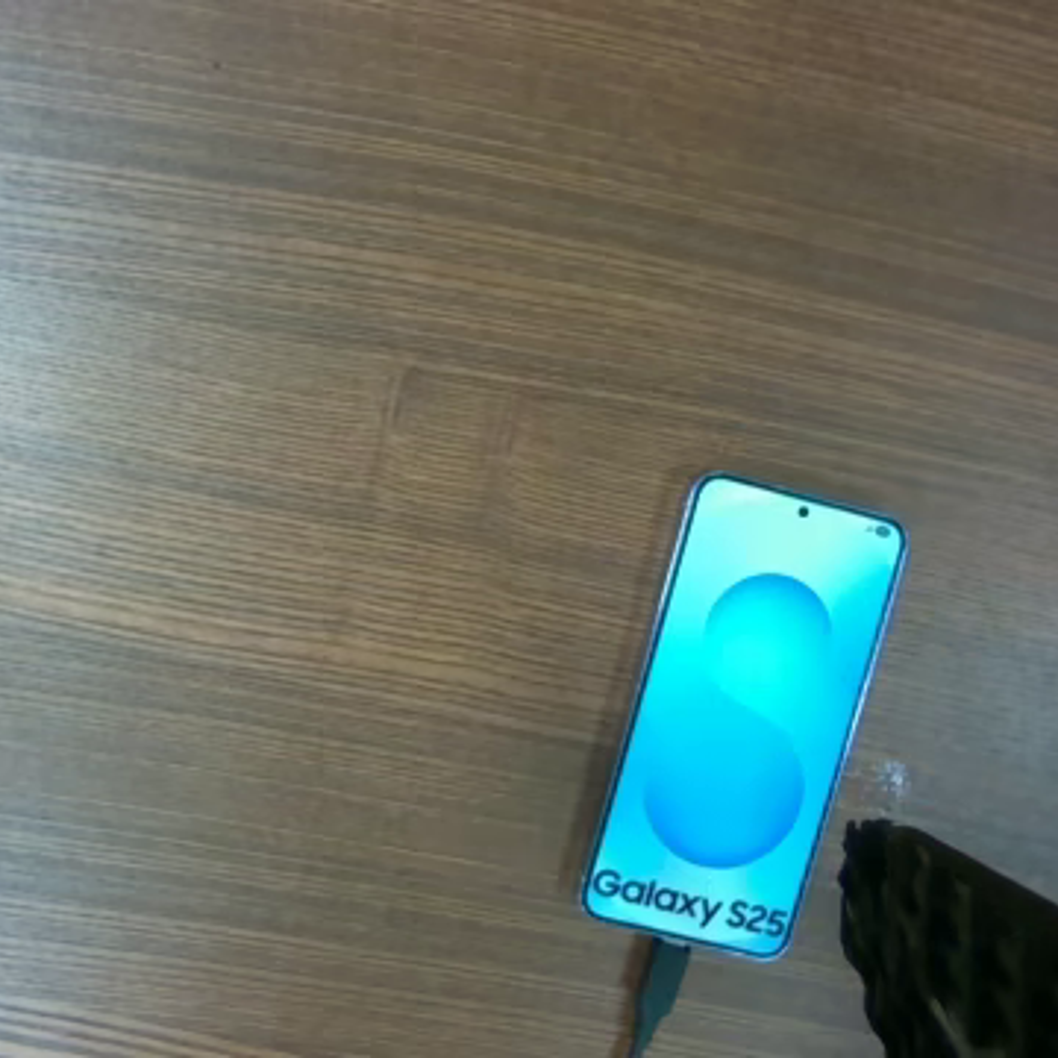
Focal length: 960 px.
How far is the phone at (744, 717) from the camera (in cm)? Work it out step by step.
Real span ~ 14.5 cm
Edges: (684, 939), (805, 497)
Span in pixels = sqrt((805 - 684)**2 + (939 - 497)**2) = 458 px
Depth = focal length * real span / span in pixels = 960 * 14.5 / 458 = 30.4 cm
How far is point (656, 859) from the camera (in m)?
0.30
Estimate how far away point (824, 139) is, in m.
0.30
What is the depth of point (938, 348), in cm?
30.3
